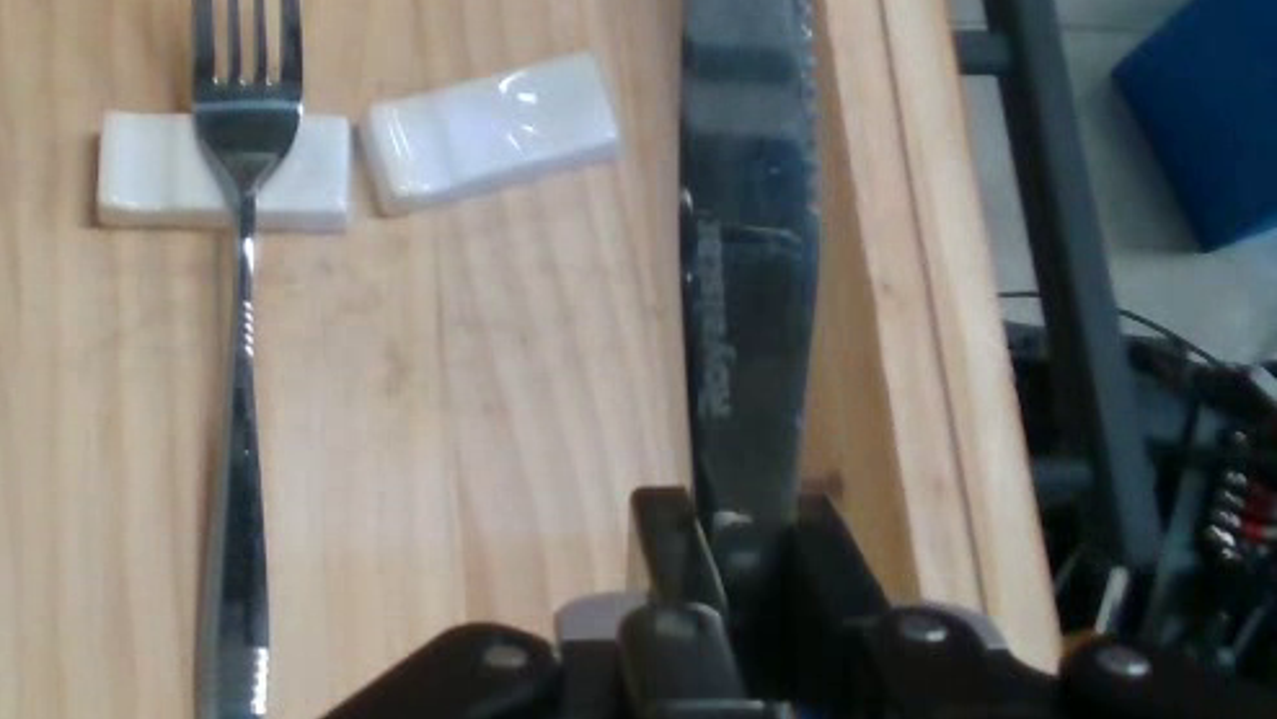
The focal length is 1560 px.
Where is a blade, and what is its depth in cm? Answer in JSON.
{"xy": [745, 53], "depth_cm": 16.8}
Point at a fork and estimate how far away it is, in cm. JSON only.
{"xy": [246, 117], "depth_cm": 46.6}
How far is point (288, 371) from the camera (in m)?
0.467
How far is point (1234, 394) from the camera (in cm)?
104.9
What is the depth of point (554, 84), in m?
0.484
